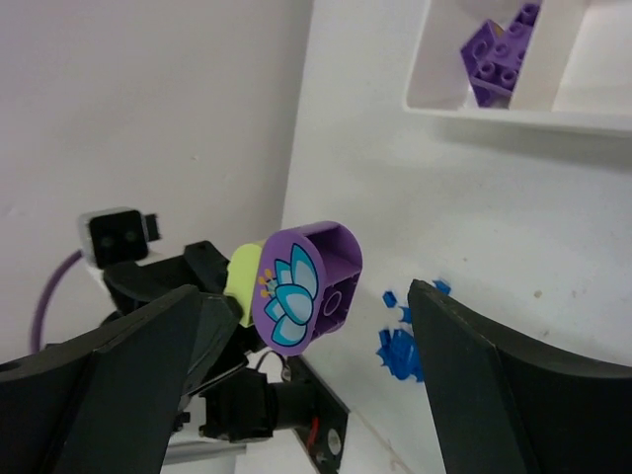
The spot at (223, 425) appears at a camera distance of 18.1 in.
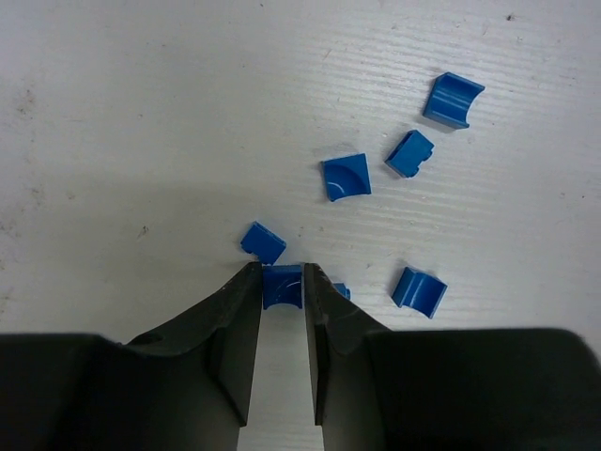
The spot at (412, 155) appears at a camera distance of 5.5 in.
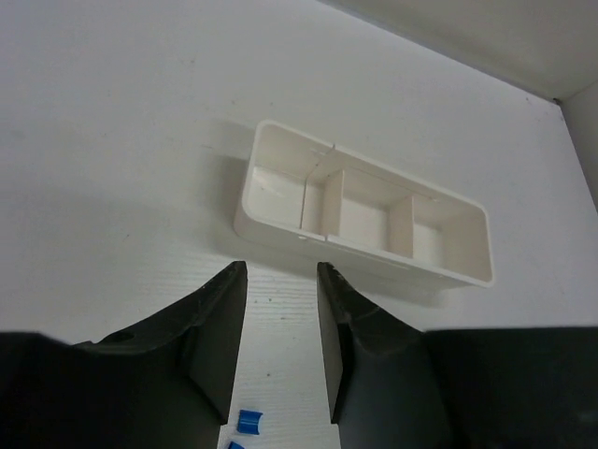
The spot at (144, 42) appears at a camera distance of 14.1 in.
